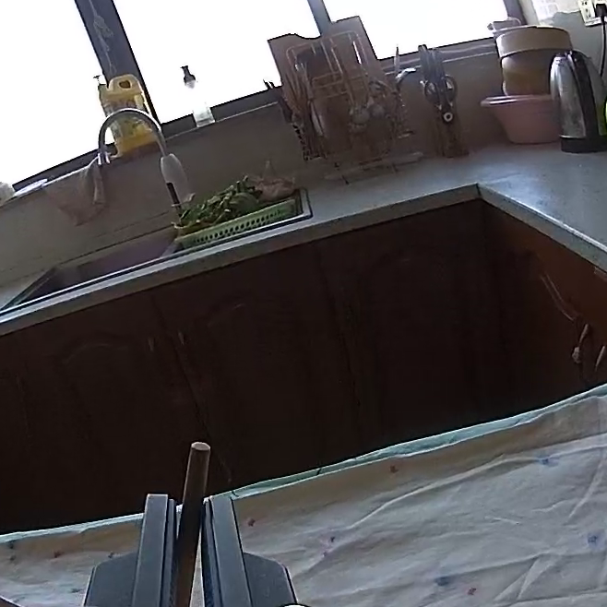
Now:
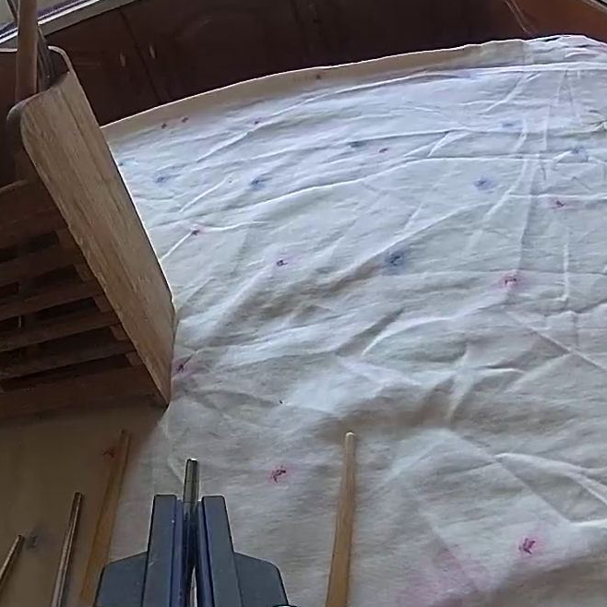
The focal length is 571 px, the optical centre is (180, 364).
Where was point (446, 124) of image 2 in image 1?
[534, 547]
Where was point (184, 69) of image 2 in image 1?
[213, 356]
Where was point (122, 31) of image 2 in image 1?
[150, 314]
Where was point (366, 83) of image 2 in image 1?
[445, 478]
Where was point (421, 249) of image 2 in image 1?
out of view
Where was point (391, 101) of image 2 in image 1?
[473, 509]
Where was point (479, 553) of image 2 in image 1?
out of view
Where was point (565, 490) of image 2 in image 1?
out of view
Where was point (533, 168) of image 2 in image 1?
out of view
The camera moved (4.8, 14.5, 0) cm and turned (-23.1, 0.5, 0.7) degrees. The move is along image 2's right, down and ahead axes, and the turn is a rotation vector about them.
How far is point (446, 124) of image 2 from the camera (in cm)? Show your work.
Match in image 1: (534, 547)
Lens distortion: too large to triangulate
Estimated depth ~ 32.0 cm
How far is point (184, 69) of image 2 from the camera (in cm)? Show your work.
Match in image 1: (213, 356)
Lens distortion: too large to triangulate
Estimated depth ~ 112.1 cm
